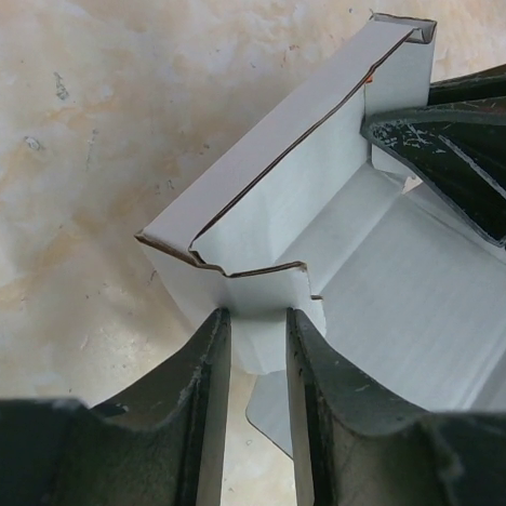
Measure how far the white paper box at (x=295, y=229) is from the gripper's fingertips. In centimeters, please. 7.0 cm.
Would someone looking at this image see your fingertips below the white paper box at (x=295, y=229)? Yes.
